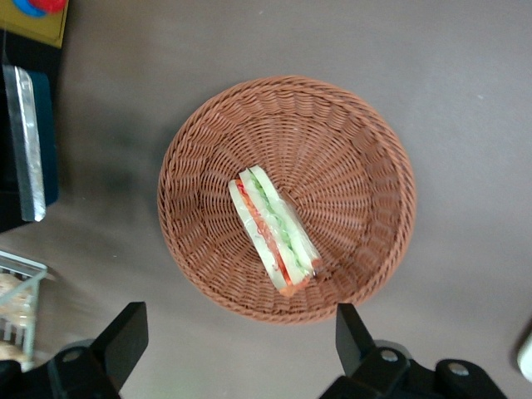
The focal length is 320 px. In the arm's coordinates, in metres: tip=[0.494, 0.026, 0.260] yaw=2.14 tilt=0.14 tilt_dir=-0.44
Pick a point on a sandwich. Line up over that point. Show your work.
Sandwich: at (274, 232)
Going straight down, the gripper lands at: (276, 210)
Gap right in the picture ≈ 0.000 m
Gap up in the picture ≈ -0.018 m
Picture right, in the arm's axes = (cos(yaw), sin(yaw)) = (cos(2.14), sin(2.14)) = (-0.539, 0.842)
Picture up, in the arm's axes = (-sin(yaw), cos(yaw)) = (-0.842, -0.539)
Move = gap right × picture right + gap up × picture up = 0.000 × (-0.539, 0.842) + (-0.018) × (-0.842, -0.539) = (0.015, 0.010) m
Target = tip + move = (0.494, 0.026) + (0.015, 0.010) = (0.509, 0.036) m
Length of the move = √(0.015² + 0.010²) = 0.018 m
Lined up before moving (within 0.02 m)? 0.018 < 0.02, so yes
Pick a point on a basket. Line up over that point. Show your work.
Basket: at (349, 141)
Going straight down, the gripper lands at: (276, 210)
Gap right in the picture ≈ 0.082 m
Gap up in the picture ≈ 0.070 m
Picture right, in the arm's axes = (cos(yaw), sin(yaw)) = (cos(2.14), sin(2.14)) = (-0.539, 0.842)
Picture up, in the arm's axes = (-sin(yaw), cos(yaw)) = (-0.842, -0.539)
Move = gap right × picture right + gap up × picture up = 0.082 × (-0.539, 0.842) + 0.070 × (-0.842, -0.539) = (-0.103, 0.031) m
Target = tip + move = (0.494, 0.026) + (-0.103, 0.031) = (0.391, 0.057) m
Length of the move = √((-0.103)² + 0.031²) = 0.108 m
Lined up before moving (within 0.02 m)? 0.108 ≥ 0.02, so no
